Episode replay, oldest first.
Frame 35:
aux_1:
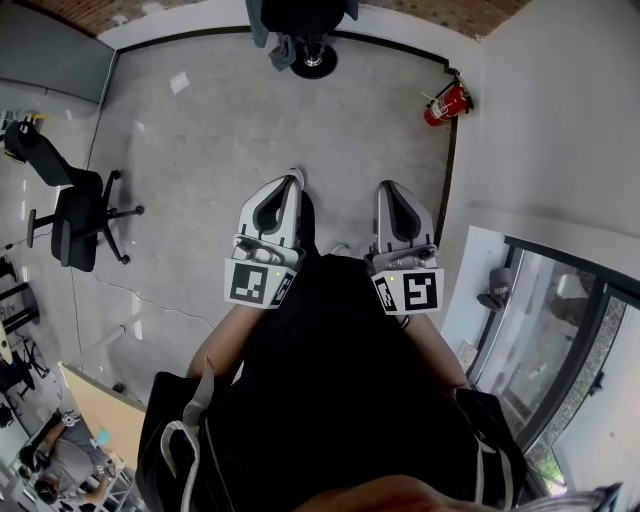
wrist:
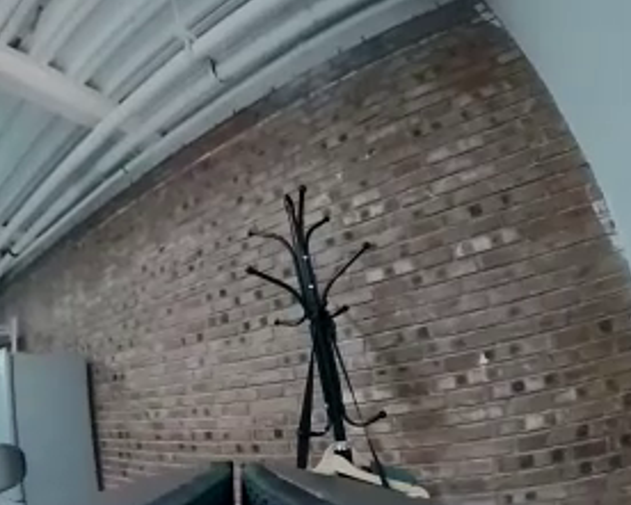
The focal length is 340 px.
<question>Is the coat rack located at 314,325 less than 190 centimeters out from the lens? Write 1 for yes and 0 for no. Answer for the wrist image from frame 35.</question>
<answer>1</answer>
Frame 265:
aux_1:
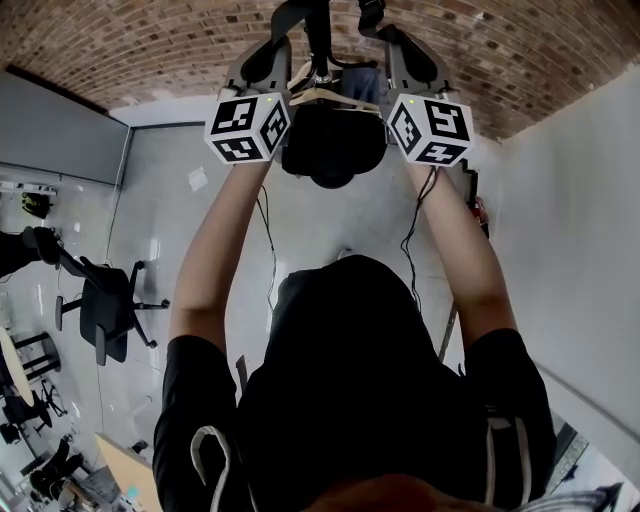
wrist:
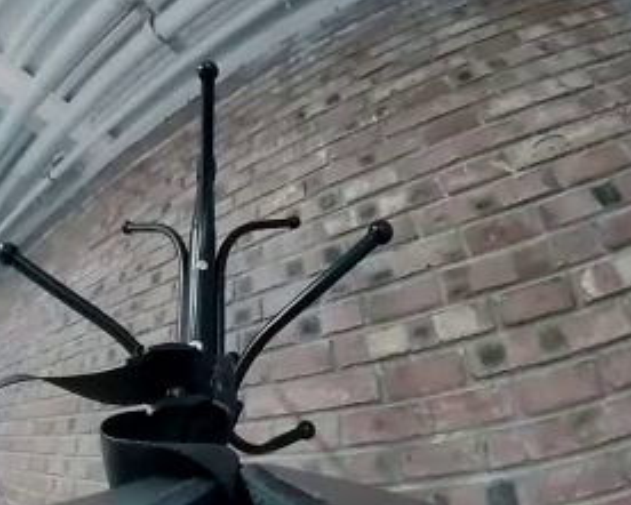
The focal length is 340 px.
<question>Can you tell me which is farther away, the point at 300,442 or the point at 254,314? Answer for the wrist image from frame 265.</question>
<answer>point at 254,314</answer>
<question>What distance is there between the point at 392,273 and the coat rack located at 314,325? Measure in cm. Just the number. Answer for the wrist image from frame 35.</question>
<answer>40</answer>
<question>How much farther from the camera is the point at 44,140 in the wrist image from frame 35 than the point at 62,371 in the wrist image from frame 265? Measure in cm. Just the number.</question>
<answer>99</answer>
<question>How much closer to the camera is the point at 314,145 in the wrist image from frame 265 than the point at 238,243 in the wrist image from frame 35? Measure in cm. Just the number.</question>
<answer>76</answer>
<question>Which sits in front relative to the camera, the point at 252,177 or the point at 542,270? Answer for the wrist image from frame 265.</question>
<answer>point at 542,270</answer>
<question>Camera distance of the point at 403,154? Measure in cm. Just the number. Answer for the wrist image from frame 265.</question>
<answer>67</answer>
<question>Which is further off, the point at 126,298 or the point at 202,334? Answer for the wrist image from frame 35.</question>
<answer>point at 126,298</answer>
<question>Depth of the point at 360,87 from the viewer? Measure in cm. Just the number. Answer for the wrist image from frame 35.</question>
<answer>148</answer>
